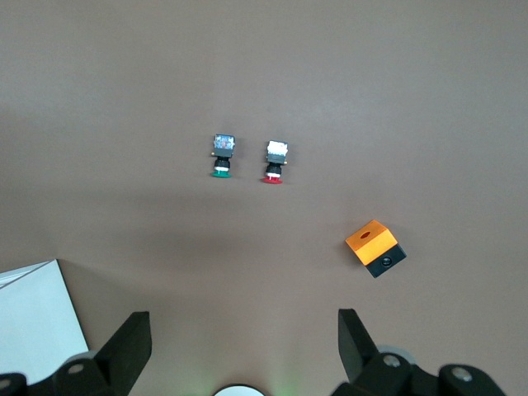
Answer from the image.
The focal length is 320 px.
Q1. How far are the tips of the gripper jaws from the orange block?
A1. Approximately 449mm.

